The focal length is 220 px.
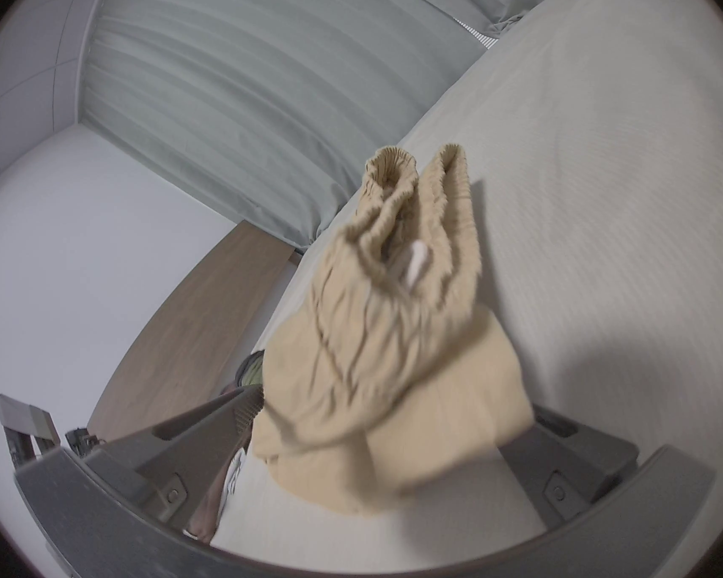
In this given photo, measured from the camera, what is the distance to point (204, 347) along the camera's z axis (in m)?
0.805

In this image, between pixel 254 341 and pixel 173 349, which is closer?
pixel 173 349

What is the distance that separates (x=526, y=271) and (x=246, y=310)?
1.120 metres

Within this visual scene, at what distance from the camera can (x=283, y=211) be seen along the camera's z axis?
120.5 cm

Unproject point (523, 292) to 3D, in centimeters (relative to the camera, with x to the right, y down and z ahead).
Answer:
(6.5, 0.2, 7.5)

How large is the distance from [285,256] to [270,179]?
1.495ft

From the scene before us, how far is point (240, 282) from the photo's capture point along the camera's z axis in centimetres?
104.7

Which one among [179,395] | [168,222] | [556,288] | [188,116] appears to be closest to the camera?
[556,288]

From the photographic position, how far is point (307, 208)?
116.5 centimetres

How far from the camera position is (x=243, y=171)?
1.043 metres

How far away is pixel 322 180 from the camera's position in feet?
3.357

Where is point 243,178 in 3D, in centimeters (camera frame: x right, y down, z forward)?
(-67.7, -62.4, 107.5)

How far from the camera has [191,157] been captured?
0.965 m

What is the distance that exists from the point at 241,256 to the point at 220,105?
0.824 meters

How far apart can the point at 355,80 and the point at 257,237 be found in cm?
99.3

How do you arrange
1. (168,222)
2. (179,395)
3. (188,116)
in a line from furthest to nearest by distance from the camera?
(168,222), (188,116), (179,395)

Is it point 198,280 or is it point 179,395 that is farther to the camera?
point 198,280

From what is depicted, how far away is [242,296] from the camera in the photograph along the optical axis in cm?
102.0

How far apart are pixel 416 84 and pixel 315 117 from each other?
464mm

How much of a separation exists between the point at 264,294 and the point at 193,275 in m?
0.376

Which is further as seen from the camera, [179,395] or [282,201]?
[282,201]

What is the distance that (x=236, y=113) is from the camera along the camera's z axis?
801 millimetres

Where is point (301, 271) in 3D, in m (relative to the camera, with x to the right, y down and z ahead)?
(-0.273, -0.079, 0.968)
